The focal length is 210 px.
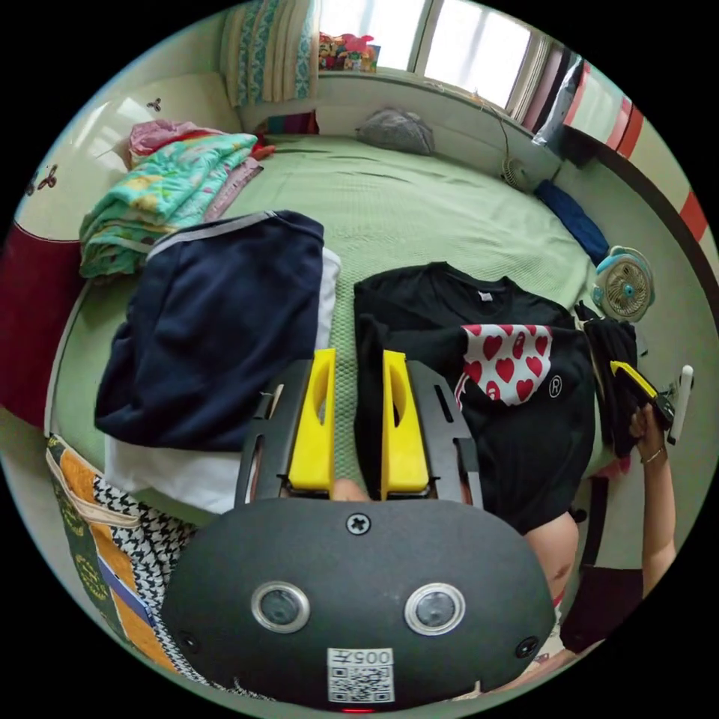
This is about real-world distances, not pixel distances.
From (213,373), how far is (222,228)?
0.599 feet

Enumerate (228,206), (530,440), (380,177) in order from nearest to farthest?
(530,440) → (228,206) → (380,177)

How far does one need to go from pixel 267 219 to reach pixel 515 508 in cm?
55.9

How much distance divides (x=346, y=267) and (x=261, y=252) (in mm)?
150

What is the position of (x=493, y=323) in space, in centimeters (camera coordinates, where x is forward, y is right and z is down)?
(33.5, 23.7, -7.4)

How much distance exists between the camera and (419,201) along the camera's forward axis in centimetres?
48.1

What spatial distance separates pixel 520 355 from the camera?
0.955 ft

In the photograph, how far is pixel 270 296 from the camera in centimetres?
22.2

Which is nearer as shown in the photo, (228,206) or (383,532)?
(383,532)

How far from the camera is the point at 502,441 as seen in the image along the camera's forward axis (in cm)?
26.4

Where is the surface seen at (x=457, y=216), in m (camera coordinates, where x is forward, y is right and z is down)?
(0.480, 0.271, -0.424)

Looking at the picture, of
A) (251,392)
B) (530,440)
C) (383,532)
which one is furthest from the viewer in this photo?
(530,440)

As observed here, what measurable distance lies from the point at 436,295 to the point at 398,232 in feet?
0.590

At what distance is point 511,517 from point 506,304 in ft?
1.304

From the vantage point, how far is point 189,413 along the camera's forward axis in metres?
0.171

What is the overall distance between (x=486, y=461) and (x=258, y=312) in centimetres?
36.1

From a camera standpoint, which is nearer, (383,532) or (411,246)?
(383,532)

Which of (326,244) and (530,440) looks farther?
(326,244)

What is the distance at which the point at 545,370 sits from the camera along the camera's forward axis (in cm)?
29.3

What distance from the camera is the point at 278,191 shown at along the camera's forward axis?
0.450m

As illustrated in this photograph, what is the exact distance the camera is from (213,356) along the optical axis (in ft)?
0.637

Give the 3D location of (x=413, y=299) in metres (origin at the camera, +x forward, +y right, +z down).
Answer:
(0.321, 0.081, -0.103)

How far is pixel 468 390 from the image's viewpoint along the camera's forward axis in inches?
10.81
